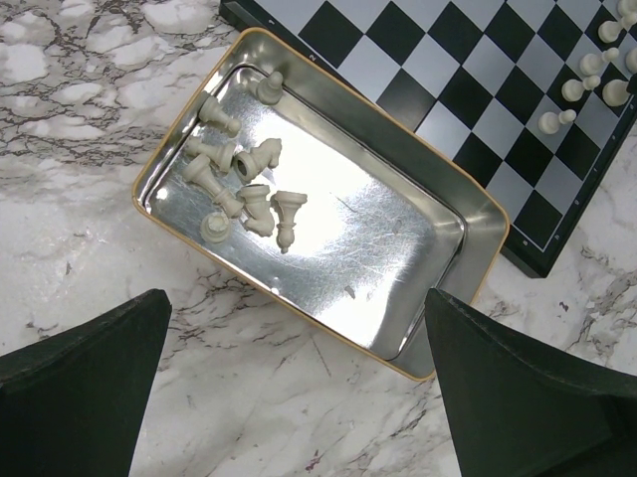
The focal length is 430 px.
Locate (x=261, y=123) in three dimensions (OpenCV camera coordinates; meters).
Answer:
(-0.035, -0.071, 0.267)

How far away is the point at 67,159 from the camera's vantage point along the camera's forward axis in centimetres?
24.1

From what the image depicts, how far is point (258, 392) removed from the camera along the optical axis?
0.865 feet

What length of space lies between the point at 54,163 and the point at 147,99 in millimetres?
63

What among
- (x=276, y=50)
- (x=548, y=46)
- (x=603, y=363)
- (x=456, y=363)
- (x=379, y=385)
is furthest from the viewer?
(x=603, y=363)

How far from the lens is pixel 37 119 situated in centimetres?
23.8

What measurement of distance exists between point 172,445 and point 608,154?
36.6 cm

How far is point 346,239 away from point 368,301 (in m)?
0.043

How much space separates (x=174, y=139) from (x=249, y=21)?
0.288ft

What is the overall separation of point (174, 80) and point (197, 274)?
0.117 meters

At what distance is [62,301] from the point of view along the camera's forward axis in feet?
0.776

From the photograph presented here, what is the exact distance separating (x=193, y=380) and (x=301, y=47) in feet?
0.693

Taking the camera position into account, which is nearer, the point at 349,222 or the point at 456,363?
the point at 456,363

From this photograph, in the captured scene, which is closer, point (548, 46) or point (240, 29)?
point (240, 29)

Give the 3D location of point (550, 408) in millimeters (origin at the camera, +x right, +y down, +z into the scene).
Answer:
(39, 29, 71)

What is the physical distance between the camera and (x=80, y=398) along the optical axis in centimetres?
9.1

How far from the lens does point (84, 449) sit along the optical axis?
9.2 cm

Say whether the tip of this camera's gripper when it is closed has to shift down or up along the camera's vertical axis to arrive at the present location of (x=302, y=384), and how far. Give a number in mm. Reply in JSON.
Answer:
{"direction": "down", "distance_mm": 72}

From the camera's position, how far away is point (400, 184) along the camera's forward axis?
0.953 feet

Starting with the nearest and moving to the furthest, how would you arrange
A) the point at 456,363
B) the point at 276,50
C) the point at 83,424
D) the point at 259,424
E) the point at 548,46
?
the point at 83,424
the point at 456,363
the point at 276,50
the point at 259,424
the point at 548,46

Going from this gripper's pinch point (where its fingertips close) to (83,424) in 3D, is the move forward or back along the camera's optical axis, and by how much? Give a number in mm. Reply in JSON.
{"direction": "back", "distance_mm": 57}

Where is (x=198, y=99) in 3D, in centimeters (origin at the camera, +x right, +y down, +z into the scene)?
(-6.3, -7.2, 22.5)

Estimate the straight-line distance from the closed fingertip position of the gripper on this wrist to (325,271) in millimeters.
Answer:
127

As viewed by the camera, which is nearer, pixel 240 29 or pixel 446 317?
pixel 446 317

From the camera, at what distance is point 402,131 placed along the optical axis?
0.247m

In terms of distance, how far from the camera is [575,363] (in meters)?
0.084

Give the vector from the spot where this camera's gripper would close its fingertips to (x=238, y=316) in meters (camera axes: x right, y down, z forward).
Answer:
(-0.041, 0.027, 0.114)
